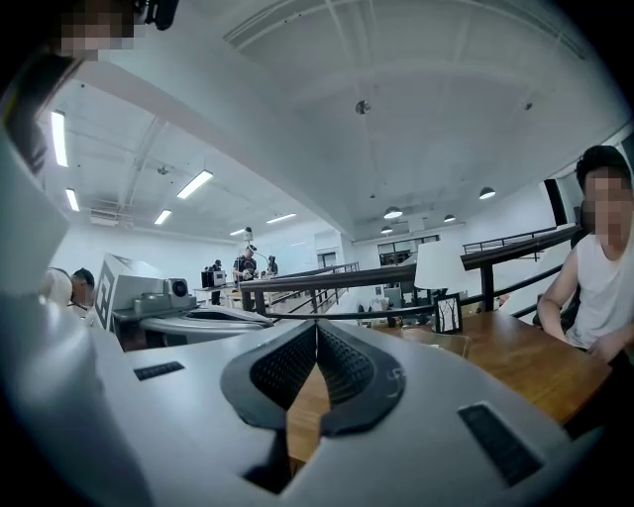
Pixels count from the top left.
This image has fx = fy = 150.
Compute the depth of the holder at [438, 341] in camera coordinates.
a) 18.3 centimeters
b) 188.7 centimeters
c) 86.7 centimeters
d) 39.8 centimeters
d
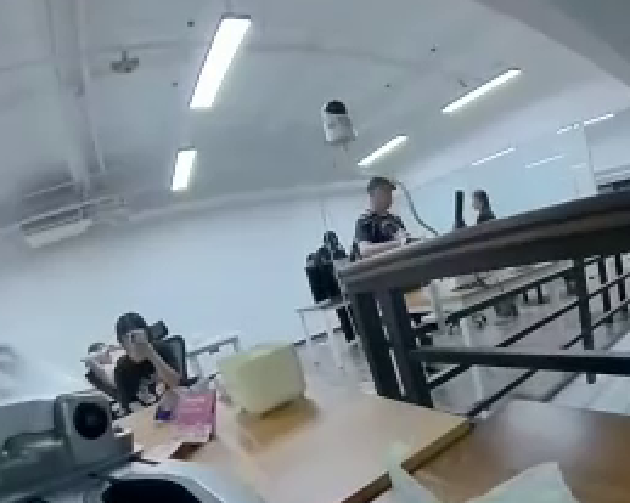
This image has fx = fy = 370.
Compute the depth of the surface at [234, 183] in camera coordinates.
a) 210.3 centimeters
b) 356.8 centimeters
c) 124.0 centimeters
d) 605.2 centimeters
d
